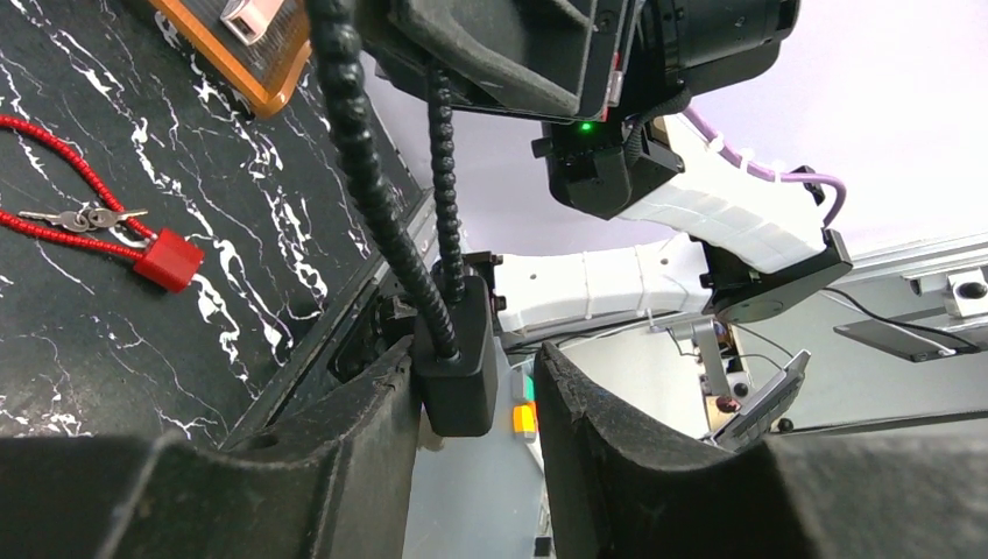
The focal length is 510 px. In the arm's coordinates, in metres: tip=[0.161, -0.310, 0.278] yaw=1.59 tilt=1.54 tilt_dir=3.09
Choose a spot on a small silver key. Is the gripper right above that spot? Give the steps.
Small silver key: at (104, 218)
Spot straight below the gripper: left of the picture
Offset right in the picture ≈ -0.016 m (measured in the arm's xy plane; from this camera angle, the point appears right of the landing spot)
Offset up in the picture ≈ 0.142 m
Picture right, in the arm's axes = (cos(yaw), sin(yaw)) = (cos(1.59), sin(1.59)) = (-0.019, 1.000)
Picture up, in the arm's axes = (-sin(yaw), cos(yaw)) = (-1.000, -0.019)
Move = offset right × picture right + offset up × picture up = -0.016 × (-0.019, 1.000) + 0.142 × (-1.000, -0.019) = (-0.142, -0.019) m
New position = tip + move = (0.161, -0.310) + (-0.142, -0.019) = (0.019, -0.329) m
Length of the move = √((-0.142)² + (-0.019)²) = 0.143 m
Lined up (within 0.02 m)? 0.143 ≥ 0.02, so no
